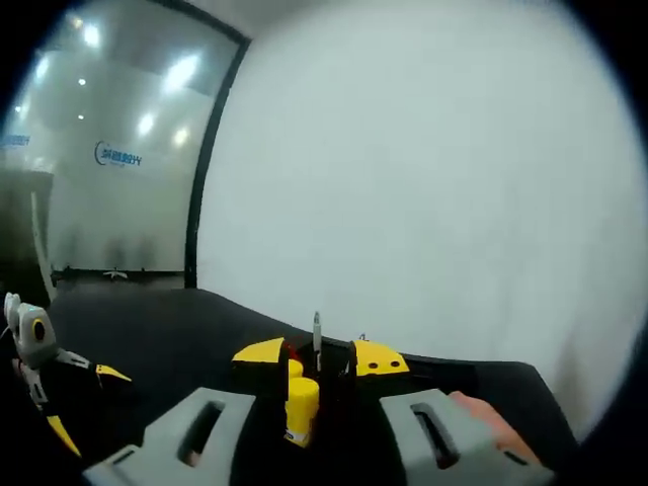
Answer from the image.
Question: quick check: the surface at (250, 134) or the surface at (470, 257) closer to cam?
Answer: The surface at (470, 257).

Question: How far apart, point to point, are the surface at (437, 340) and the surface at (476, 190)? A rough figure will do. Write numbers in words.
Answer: Thirty-four centimetres.

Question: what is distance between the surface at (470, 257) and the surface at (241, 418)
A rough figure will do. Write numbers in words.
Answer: Forty-six centimetres.

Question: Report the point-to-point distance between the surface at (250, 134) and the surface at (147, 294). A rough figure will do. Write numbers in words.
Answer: Seventy-four centimetres.

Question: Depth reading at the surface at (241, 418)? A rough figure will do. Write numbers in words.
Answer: Four centimetres.

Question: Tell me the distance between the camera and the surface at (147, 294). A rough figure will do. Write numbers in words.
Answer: Fifty-nine centimetres.

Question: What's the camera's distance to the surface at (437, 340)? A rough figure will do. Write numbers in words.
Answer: Thirty-nine centimetres.

